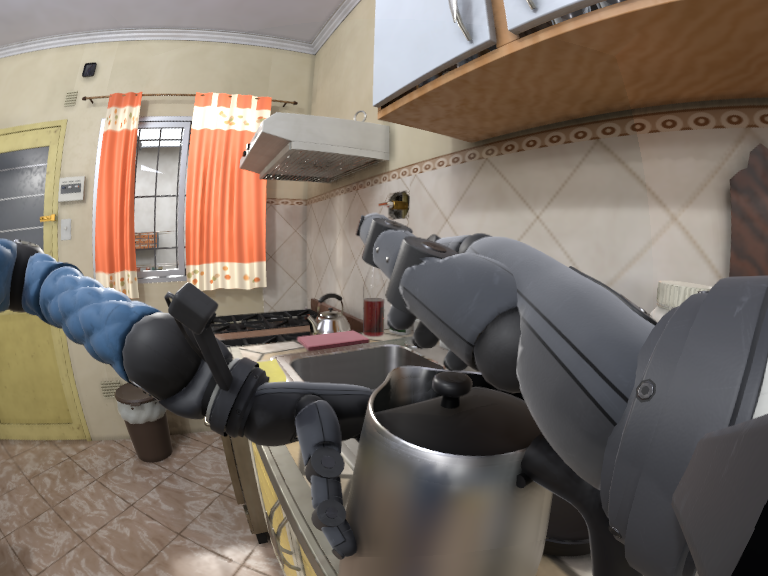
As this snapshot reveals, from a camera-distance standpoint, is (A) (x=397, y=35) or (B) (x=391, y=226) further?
(A) (x=397, y=35)

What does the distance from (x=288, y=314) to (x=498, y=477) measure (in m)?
1.75

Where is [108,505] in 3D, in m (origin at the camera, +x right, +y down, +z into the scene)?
(-1.330, 1.050, 1.031)

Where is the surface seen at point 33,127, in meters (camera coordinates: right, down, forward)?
(-2.060, -0.943, 1.083)

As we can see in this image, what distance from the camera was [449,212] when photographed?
968mm

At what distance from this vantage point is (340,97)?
1.60 m

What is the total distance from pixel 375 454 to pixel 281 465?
0.32 m

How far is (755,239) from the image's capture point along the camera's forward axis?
0.954 feet

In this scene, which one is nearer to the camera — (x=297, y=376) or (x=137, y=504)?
(x=297, y=376)

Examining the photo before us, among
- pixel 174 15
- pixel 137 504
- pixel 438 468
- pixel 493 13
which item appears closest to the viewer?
pixel 438 468

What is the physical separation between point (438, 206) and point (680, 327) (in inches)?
39.52

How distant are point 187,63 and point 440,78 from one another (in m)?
1.94

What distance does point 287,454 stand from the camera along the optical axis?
43.8 cm

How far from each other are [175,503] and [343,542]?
1675mm

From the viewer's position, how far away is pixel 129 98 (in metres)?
1.33

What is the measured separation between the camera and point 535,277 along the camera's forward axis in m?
0.09

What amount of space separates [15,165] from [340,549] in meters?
2.49

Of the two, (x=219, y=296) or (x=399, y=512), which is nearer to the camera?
(x=399, y=512)

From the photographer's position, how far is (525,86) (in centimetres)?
48.4

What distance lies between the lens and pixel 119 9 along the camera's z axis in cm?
103.2

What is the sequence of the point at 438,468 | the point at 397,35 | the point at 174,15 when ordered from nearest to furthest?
the point at 438,468 < the point at 397,35 < the point at 174,15

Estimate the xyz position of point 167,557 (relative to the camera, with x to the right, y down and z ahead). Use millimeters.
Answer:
(-867, 1079, 871)

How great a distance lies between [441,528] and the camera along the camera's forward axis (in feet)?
0.44
